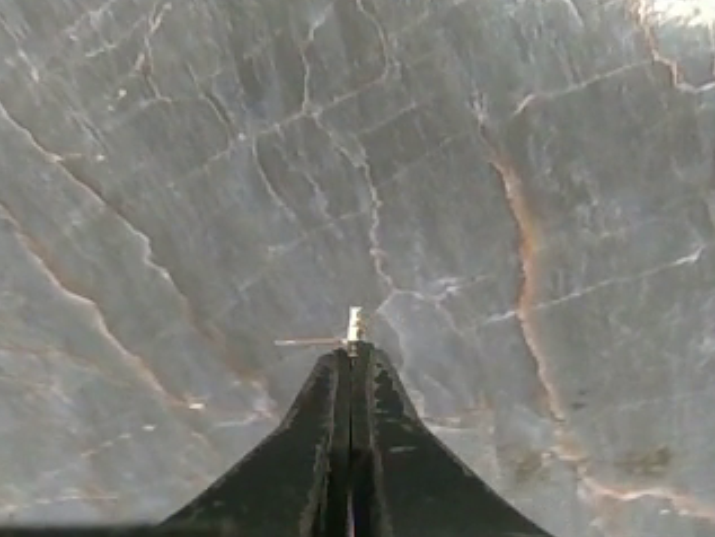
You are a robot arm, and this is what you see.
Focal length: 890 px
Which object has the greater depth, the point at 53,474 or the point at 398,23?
the point at 53,474

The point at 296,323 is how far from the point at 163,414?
4.3 centimeters

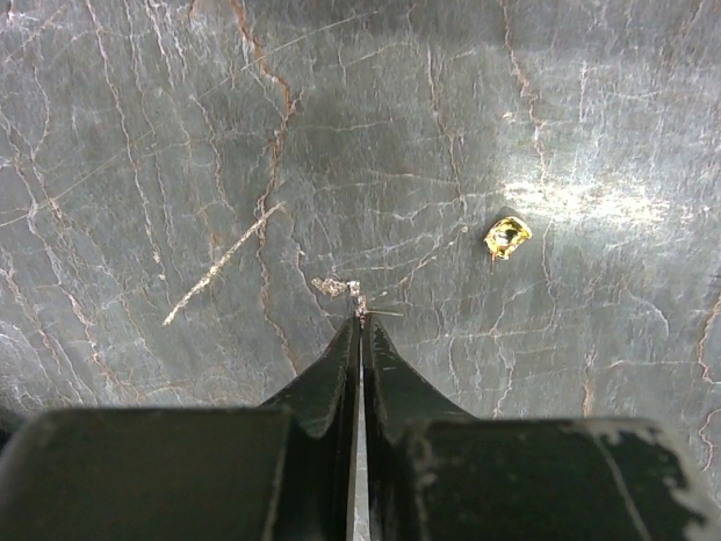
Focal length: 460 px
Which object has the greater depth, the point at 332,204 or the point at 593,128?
the point at 332,204

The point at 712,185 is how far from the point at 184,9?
14.8 centimeters

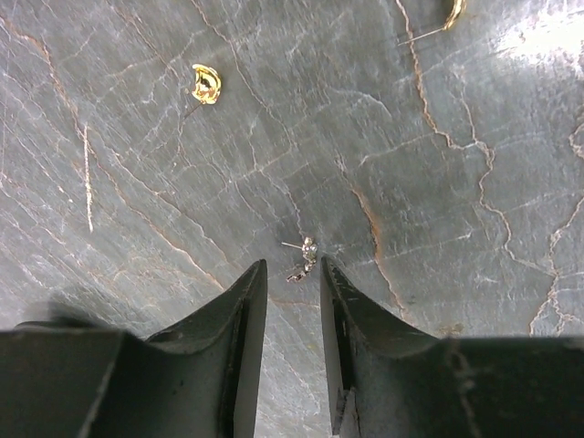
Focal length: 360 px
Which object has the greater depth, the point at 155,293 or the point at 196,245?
the point at 155,293

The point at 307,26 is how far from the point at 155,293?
16.8 centimeters

